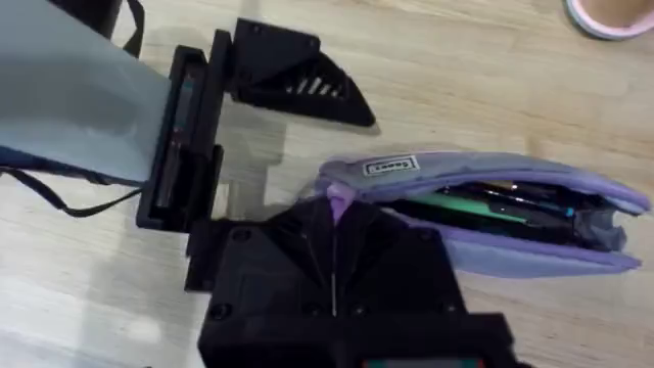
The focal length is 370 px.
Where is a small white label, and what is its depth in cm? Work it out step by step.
Position in the image: (399, 164)
Edges: (363, 169), (417, 162)
Size in the image = sqrt((417 - 363)**2 + (169 - 162)**2) = 54 px
Physical size ~ 3.6 cm
Depth = focal length * physical size / size in the image = 370 * 3.6 / 54 = 24.7 cm
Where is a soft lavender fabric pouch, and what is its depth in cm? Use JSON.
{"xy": [382, 179], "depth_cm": 23.4}
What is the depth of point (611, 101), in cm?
31.6
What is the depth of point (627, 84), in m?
0.316
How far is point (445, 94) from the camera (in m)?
0.328
